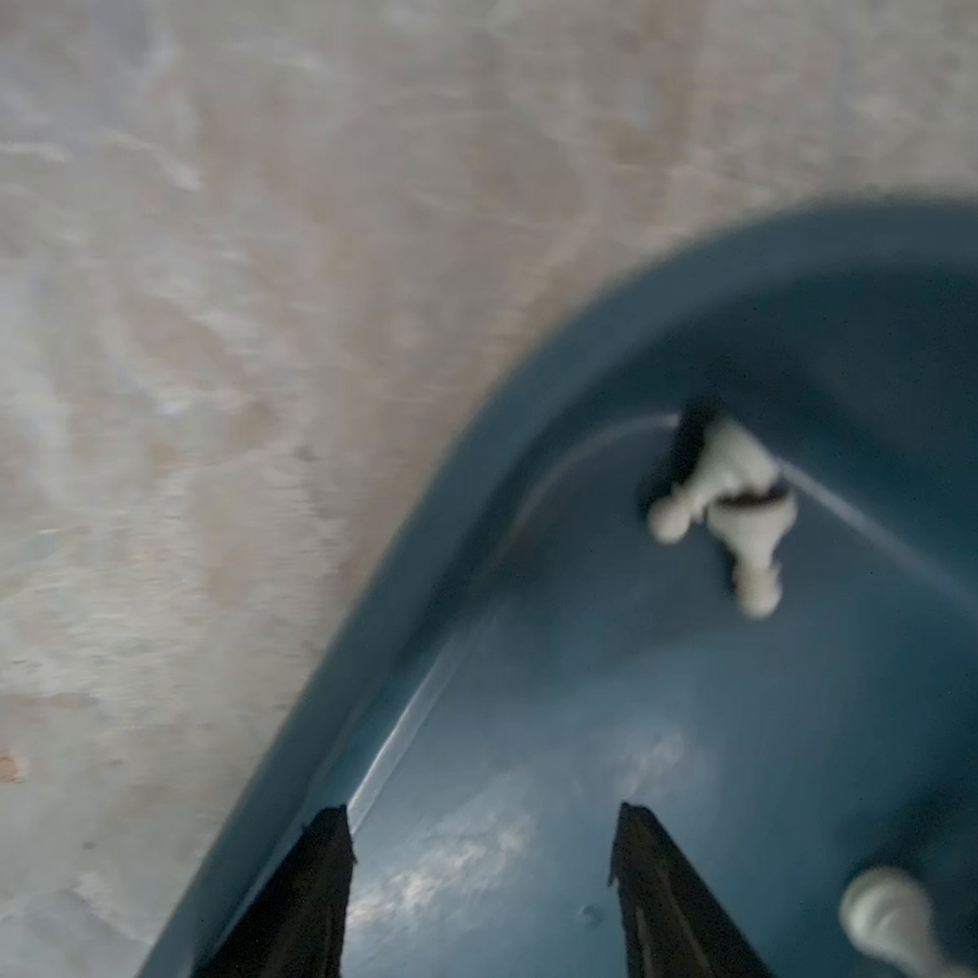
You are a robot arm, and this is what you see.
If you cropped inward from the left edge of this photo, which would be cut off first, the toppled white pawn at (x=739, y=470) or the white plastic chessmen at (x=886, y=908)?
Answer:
The toppled white pawn.
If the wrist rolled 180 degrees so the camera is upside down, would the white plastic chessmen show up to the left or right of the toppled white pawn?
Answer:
Left.
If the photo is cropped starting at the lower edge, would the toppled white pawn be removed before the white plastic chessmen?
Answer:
No.
